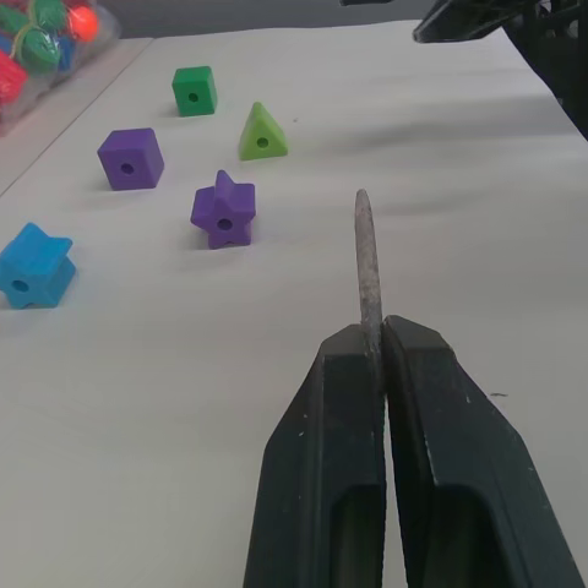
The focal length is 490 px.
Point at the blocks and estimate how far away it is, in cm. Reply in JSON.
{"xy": [223, 210], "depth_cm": 24.5}
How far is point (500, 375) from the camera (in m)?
0.187
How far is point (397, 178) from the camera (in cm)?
30.2
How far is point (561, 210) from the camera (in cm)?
26.7
